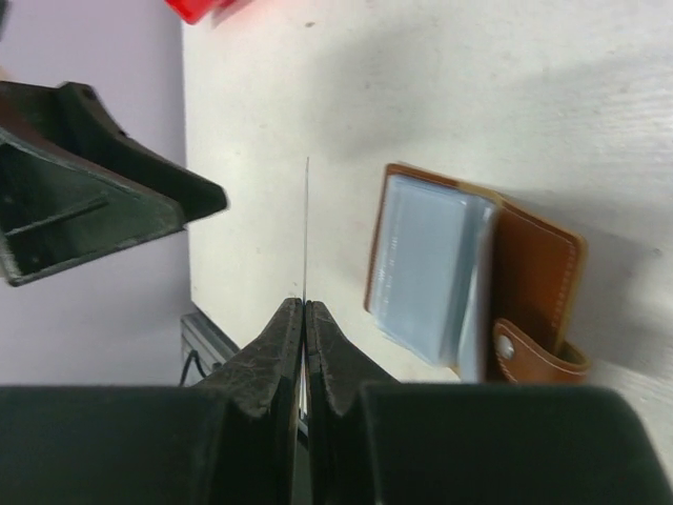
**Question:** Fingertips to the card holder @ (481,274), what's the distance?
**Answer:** 4.6 in

